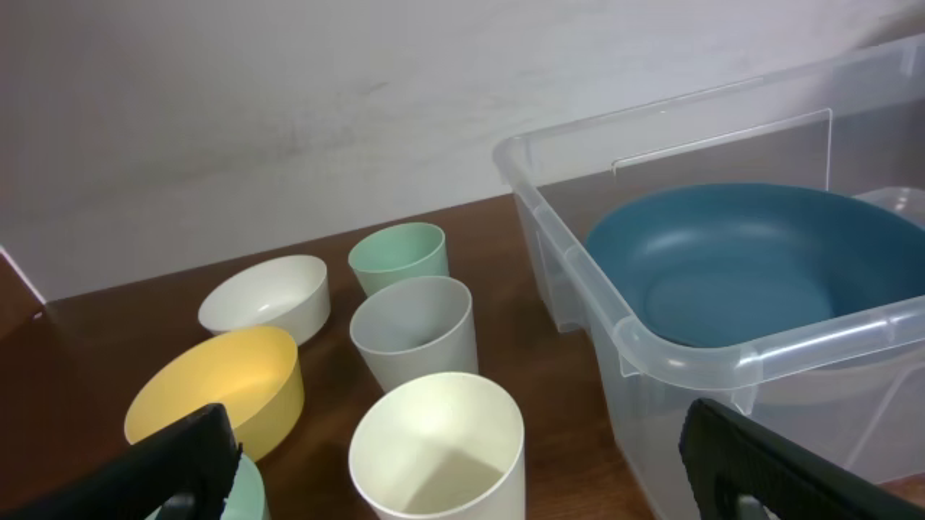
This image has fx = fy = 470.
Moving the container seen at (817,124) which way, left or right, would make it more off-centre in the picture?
Right
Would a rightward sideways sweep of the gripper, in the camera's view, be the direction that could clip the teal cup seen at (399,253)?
No
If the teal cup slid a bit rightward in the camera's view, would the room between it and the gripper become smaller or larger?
Smaller
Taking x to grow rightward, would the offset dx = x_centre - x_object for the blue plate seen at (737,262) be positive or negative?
Negative
